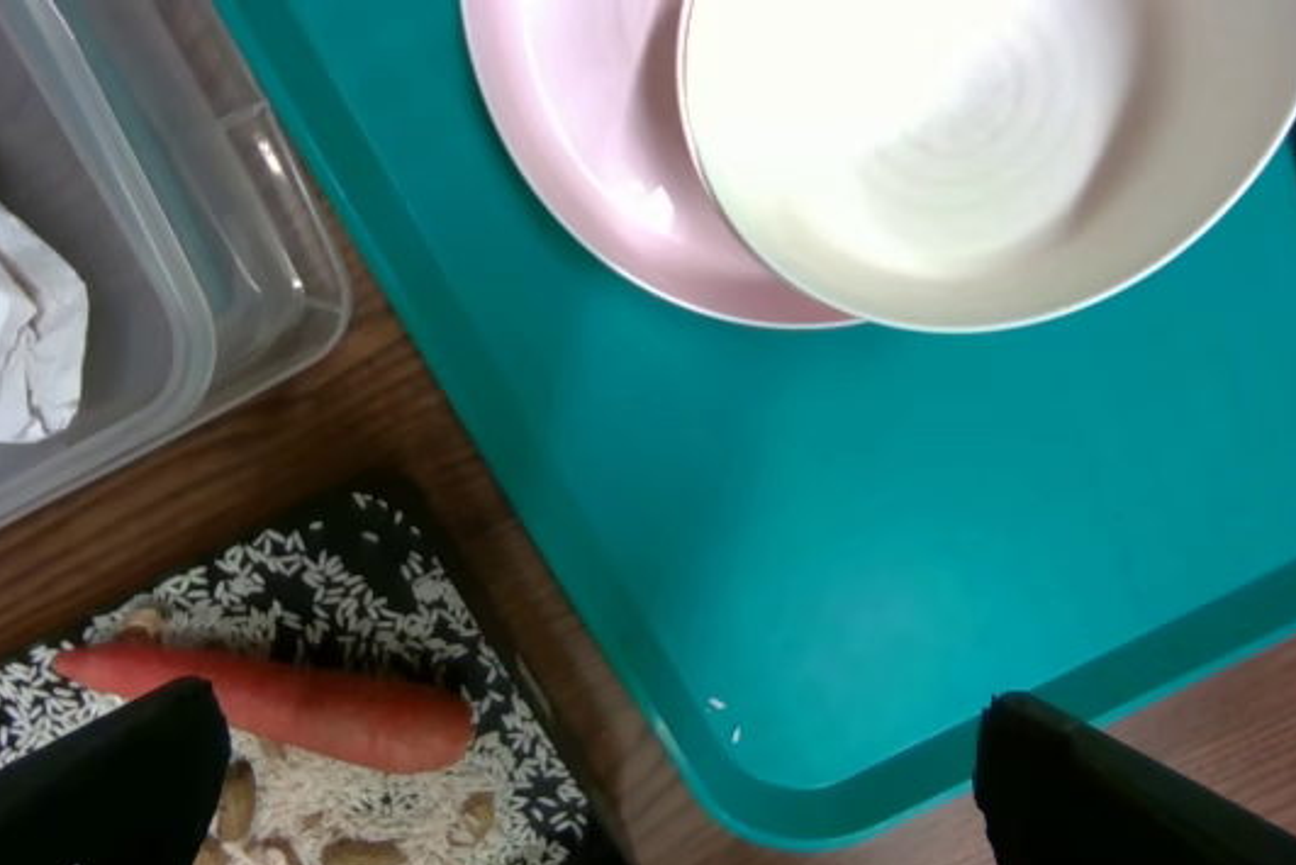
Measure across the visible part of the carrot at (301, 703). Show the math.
Actual size ≈ 13.0 cm
Opposite edges: (79, 648), (467, 745)
Apparent size = √((467 − 79)² + (745 − 648)²) = 400 px
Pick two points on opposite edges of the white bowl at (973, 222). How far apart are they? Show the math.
Actual size ≈ 11.5 cm
Opposite edges: (700, 165), (1263, 165)
Apparent size = 1263 − 700 = 563 px
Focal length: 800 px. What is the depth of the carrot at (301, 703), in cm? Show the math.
Distance from the camera = focal length × actual size / apparent size = 800 × 13.0 / 400 = 26.0 cm
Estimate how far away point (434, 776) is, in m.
0.28
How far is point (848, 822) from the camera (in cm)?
27.7
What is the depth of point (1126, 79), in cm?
19.0
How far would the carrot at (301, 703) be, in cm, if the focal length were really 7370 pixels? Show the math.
Distance from the camera = focal length × actual size / apparent size = 7370 × 13.0 / 400 = 239.5 cm
